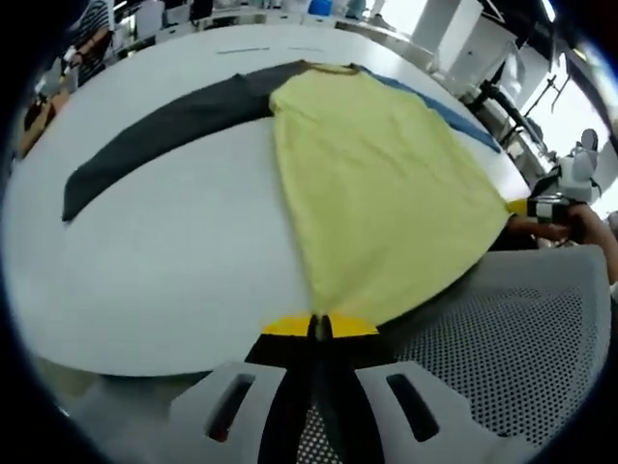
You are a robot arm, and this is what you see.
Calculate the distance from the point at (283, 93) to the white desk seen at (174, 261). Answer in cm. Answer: 24.9
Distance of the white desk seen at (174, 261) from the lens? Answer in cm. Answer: 13.0
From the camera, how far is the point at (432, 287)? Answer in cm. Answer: 14.8
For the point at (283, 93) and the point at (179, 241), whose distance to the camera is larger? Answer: point at (283, 93)
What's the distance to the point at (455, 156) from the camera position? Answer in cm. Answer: 25.2
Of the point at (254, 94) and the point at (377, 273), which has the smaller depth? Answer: point at (377, 273)
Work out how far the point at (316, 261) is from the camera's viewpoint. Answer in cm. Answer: 14.7
